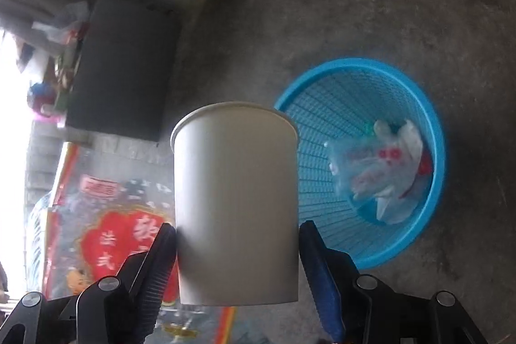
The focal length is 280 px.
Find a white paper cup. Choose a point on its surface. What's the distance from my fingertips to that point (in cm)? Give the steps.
Where the fingertips would meet: at (240, 241), depth ≈ 12.9 cm
White paper cup: at (236, 171), depth ≈ 9.8 cm
Ahead = object depth - fingertip depth = 9.8 - 12.9 = -3.1 cm
Right of the fingertips ≈ -0.2 cm
Down from the fingertips ≈ -3.4 cm
Distance = √(ahead² + right² + down²) = √((-3.1)² + (-0.2)² + (-3.4)²) = 4.6 cm
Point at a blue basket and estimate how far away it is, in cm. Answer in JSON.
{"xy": [337, 100], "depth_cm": 36.4}
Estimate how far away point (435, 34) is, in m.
0.356
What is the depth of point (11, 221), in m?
1.829
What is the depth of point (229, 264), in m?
0.092
